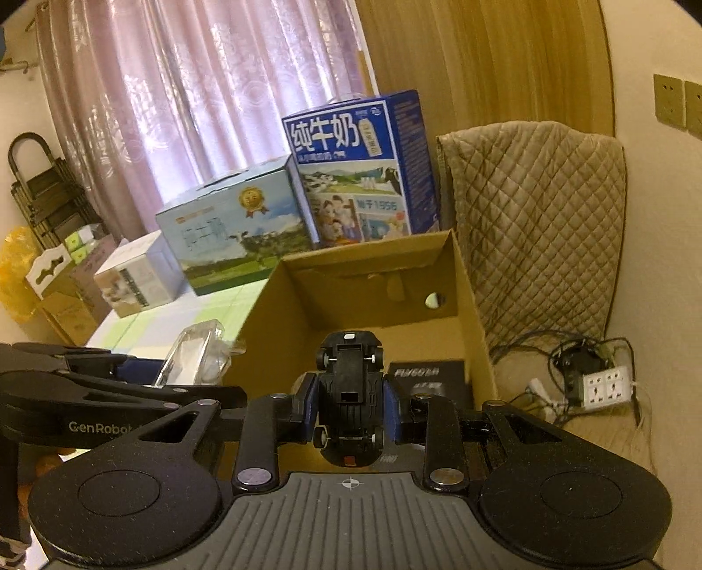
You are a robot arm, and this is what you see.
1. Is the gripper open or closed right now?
Closed on an object
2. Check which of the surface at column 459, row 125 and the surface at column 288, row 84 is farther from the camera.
surface at column 288, row 84
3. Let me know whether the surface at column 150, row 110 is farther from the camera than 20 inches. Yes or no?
yes
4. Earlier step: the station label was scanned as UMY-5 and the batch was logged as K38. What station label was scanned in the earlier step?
The station label scanned was UMY-5.
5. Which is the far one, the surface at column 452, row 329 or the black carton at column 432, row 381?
surface at column 452, row 329
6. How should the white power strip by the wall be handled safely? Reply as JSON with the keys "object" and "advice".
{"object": "white power strip", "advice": "Keep it dry and avoid pulling on its cables."}
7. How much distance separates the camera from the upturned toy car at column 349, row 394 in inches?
5.2
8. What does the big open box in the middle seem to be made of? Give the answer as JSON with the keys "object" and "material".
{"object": "open box", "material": "cardboard"}
